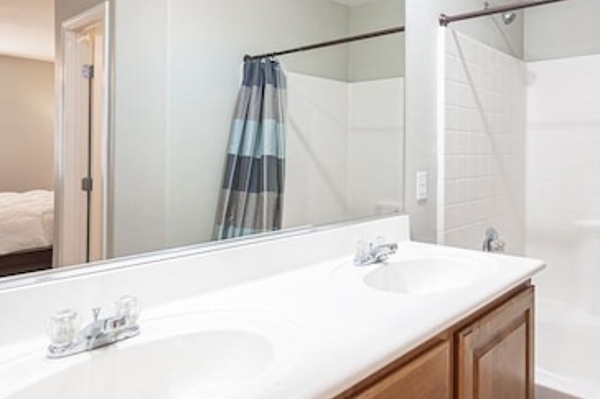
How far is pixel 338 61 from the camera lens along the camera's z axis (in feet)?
5.03

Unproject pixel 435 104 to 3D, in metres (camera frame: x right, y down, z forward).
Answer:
(0.59, -0.41, 1.88)

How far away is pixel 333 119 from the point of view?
1554mm

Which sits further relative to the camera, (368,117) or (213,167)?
(368,117)

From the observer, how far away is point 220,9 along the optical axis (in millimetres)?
1198

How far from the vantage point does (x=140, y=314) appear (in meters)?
1.01

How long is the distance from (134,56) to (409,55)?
1089 millimetres

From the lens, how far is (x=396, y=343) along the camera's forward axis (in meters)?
0.84

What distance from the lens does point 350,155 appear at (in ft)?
5.29

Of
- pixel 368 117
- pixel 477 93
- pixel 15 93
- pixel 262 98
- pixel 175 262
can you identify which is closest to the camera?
pixel 15 93

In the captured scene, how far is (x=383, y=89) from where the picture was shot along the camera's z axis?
1672mm

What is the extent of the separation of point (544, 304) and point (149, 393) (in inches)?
89.7

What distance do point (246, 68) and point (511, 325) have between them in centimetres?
103

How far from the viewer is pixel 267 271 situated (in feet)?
4.27

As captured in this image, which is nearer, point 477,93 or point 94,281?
point 94,281

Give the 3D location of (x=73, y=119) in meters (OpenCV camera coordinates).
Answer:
(-0.47, -0.17, 0.99)

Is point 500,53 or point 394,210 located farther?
point 500,53

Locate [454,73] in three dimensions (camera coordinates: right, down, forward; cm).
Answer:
(70, -57, 193)

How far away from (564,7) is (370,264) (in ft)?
6.94

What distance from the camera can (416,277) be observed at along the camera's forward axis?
150 cm

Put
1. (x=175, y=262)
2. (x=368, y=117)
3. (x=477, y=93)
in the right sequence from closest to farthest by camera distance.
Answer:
(x=175, y=262)
(x=368, y=117)
(x=477, y=93)

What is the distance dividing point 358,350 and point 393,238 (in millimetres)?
963

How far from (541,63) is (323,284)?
2.16 m
